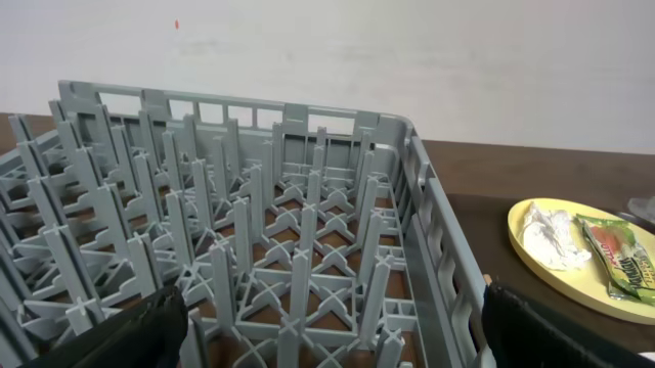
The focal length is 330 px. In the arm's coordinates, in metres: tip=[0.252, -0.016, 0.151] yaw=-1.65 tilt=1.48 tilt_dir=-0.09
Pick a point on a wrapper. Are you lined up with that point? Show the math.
Wrapper: pixel (619, 256)
Spot straight below the gripper: below the image
Error right in the image ~ 0.329 m
Error up in the image ~ 0.202 m
Image right, in the arm's axes = (cos(yaw), sin(yaw)) = (cos(-1.65), sin(-1.65)) = (-0.079, -0.997)
Image up, in the arm's axes = (-sin(yaw), cos(yaw)) = (0.997, -0.079)
Move = error right * image right + error up * image up = 0.329 * (-0.079, -0.997) + 0.202 * (0.997, -0.079) = (0.175, -0.344) m
New position = tip + move = (0.252, -0.016) + (0.175, -0.344) = (0.427, -0.360) m
Length of the move = sqrt(0.175**2 + (-0.344)**2) = 0.386 m
Lined up (within 0.02 m)? 0.386 >= 0.02, so no
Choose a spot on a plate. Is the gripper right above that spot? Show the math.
Plate: pixel (573, 275)
Spot straight below the gripper: below the image
Error right in the image ~ 0.274 m
Error up in the image ~ 0.184 m
Image right, in the arm's axes = (cos(yaw), sin(yaw)) = (cos(-1.65), sin(-1.65)) = (-0.079, -0.997)
Image up, in the arm's axes = (-sin(yaw), cos(yaw)) = (0.997, -0.079)
Move = error right * image right + error up * image up = 0.274 * (-0.079, -0.997) + 0.184 * (0.997, -0.079) = (0.162, -0.288) m
New position = tip + move = (0.252, -0.016) + (0.162, -0.288) = (0.414, -0.304) m
Length of the move = sqrt(0.162**2 + (-0.288)**2) = 0.330 m
Lined up (within 0.02 m)? 0.330 >= 0.02, so no
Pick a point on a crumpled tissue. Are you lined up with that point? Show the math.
Crumpled tissue: pixel (548, 233)
Spot straight below the gripper: below the image
Error right in the image ~ 0.258 m
Error up in the image ~ 0.224 m
Image right, in the arm's axes = (cos(yaw), sin(yaw)) = (cos(-1.65), sin(-1.65)) = (-0.079, -0.997)
Image up, in the arm's axes = (-sin(yaw), cos(yaw)) = (0.997, -0.079)
Move = error right * image right + error up * image up = 0.258 * (-0.079, -0.997) + 0.224 * (0.997, -0.079) = (0.203, -0.275) m
New position = tip + move = (0.252, -0.016) + (0.203, -0.275) = (0.455, -0.291) m
Length of the move = sqrt(0.203**2 + (-0.275)**2) = 0.342 m
Lined up (within 0.02 m)? 0.342 >= 0.02, so no
